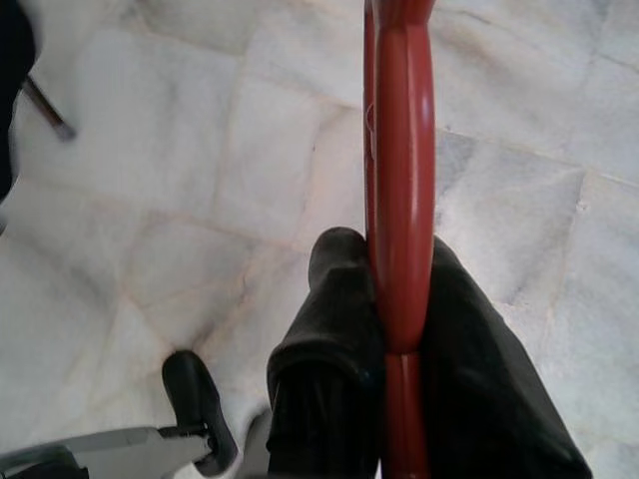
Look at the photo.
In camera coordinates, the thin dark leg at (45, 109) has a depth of 649 mm.
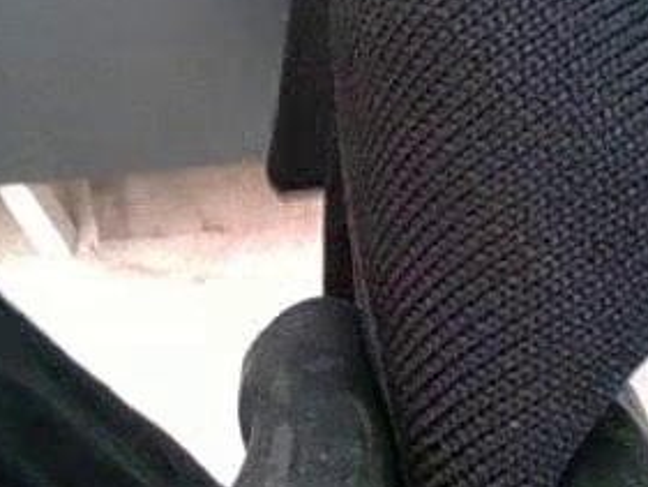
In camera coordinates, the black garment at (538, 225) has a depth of 60 mm.
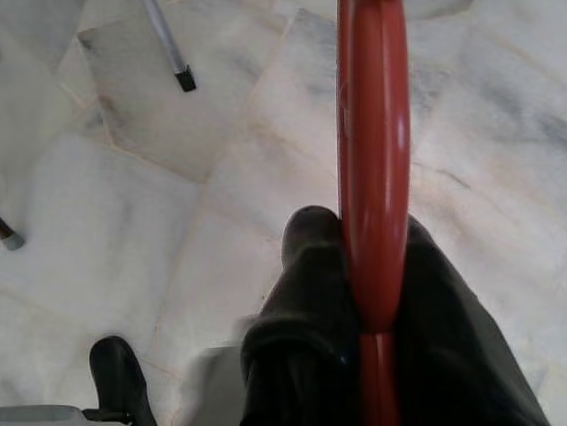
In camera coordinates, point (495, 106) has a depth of 628 mm.
